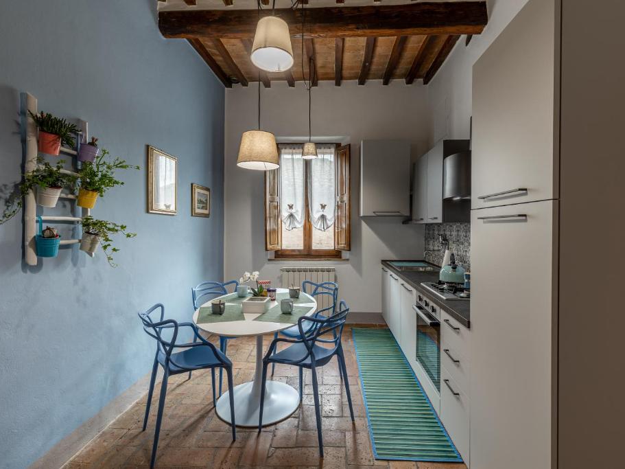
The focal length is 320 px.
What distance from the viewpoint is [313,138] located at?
4539mm

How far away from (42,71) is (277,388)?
2607 mm

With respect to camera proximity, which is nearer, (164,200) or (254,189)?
(164,200)

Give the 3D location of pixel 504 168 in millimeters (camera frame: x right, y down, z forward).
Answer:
(823, -283, 1359)

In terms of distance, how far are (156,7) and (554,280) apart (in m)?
3.62

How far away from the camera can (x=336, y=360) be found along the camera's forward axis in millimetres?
3268

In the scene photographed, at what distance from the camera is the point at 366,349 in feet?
11.7

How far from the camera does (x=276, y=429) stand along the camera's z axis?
7.13ft

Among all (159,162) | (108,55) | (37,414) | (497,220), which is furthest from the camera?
(159,162)

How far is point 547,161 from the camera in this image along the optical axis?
1.10 meters

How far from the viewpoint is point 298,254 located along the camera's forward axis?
4.67 meters

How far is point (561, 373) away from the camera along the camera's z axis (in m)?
1.08

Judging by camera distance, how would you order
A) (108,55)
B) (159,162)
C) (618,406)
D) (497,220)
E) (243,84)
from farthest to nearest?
1. (243,84)
2. (159,162)
3. (108,55)
4. (497,220)
5. (618,406)

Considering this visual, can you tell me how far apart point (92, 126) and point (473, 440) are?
293 centimetres

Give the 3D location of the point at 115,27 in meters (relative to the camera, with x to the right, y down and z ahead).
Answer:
(-1.42, -1.50, 2.29)

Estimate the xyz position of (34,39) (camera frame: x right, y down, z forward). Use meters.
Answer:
(-1.44, -1.01, 1.65)

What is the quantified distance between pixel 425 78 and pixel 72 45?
3.94m

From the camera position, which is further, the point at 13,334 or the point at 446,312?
the point at 446,312

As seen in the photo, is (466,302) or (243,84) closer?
(466,302)

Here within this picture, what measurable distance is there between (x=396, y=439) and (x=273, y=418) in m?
0.85

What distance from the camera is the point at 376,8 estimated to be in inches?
116

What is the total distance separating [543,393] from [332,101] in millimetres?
4201

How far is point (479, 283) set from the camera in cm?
160
